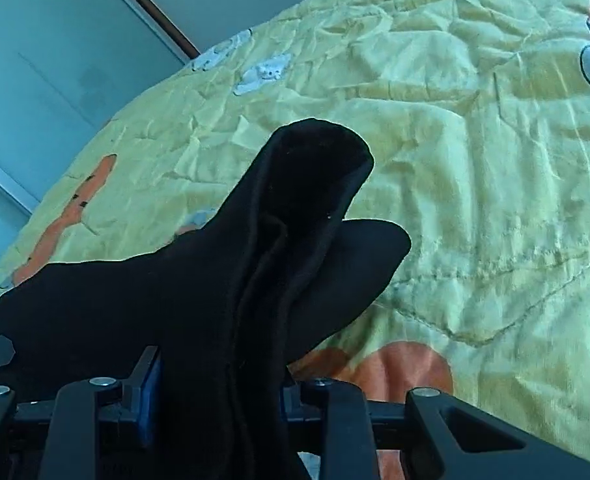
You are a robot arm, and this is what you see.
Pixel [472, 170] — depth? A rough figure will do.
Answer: 0.20 m
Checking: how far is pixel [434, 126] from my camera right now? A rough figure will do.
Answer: 0.23 m
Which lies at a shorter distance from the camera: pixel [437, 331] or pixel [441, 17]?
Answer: pixel [437, 331]
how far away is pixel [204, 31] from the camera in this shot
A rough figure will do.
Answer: 1.45 m
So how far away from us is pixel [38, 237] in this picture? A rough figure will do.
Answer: 0.54 m
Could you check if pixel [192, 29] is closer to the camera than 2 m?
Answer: yes
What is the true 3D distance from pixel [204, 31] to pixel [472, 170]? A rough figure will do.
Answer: 1.44 m
